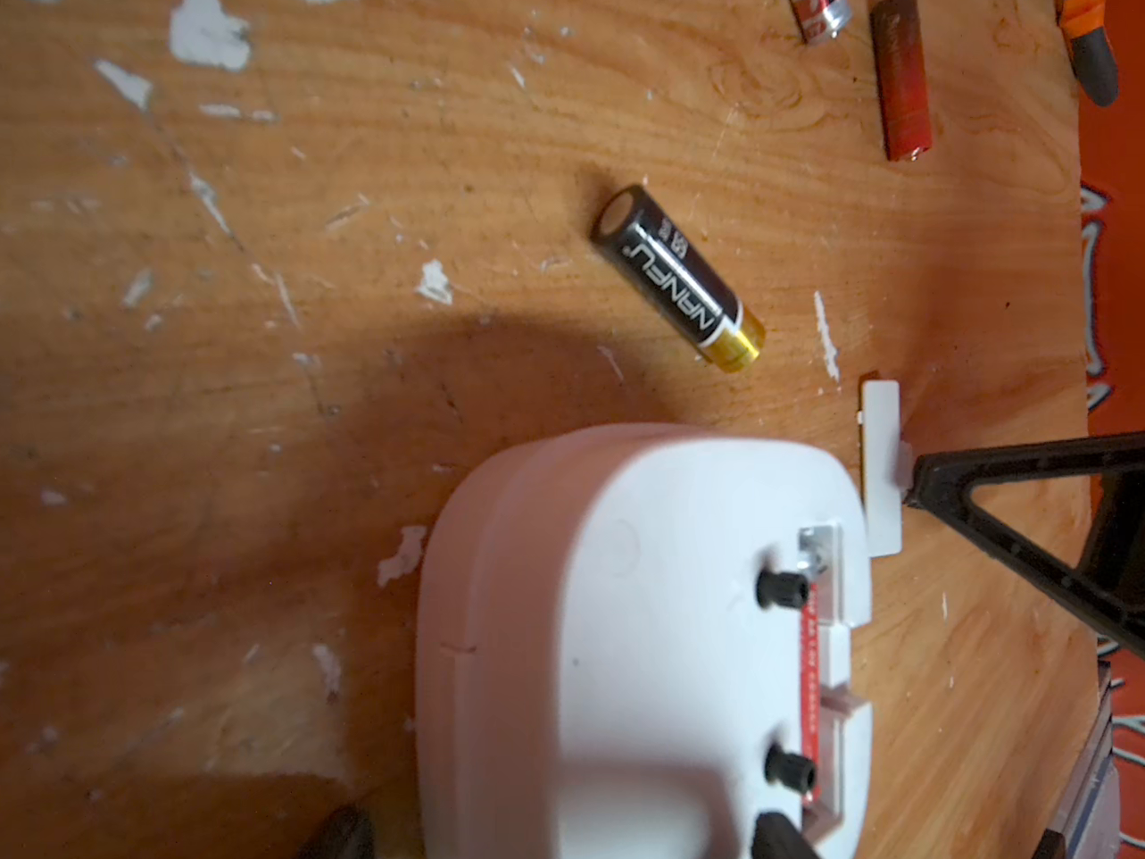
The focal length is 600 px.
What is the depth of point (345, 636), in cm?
9.6
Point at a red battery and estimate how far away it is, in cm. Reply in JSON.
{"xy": [902, 83], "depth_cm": 20.8}
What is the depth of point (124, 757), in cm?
7.8
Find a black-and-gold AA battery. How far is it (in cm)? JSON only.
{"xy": [634, 232], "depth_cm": 12.0}
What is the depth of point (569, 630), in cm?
7.7
